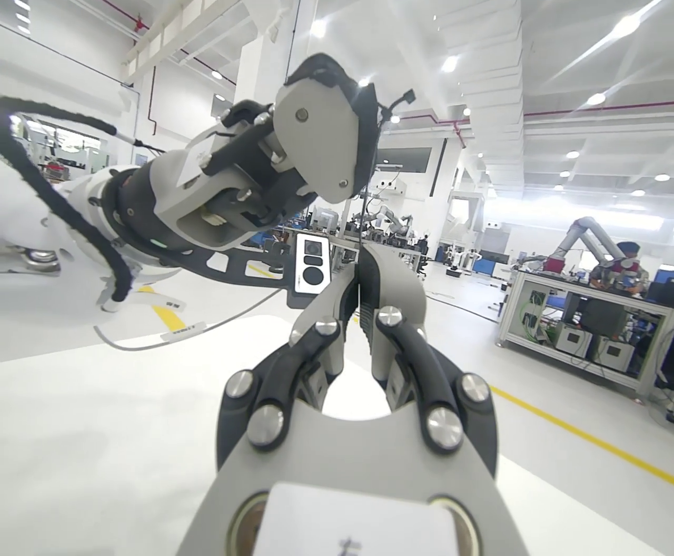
<question>is pixel (363, 92) nearer to camera compared to pixel (396, 229)
True or false?</question>
<answer>True</answer>
<question>Taking depth into account, what's the distance between pixel (454, 327) and pixel (181, 278) (m)?</question>
<answer>About 3.29 m</answer>
<question>Is it the case that pixel (454, 327) is closer to the camera than pixel (617, 43)? True or false?</question>
<answer>True</answer>
<question>What depth would a depth sensor at the camera report for pixel (181, 278) (m)?</question>
<answer>About 2.64 m</answer>
<question>Which would the camera see as farther away: pixel (536, 113) or pixel (304, 388)?</question>
<answer>Pixel (536, 113)</answer>
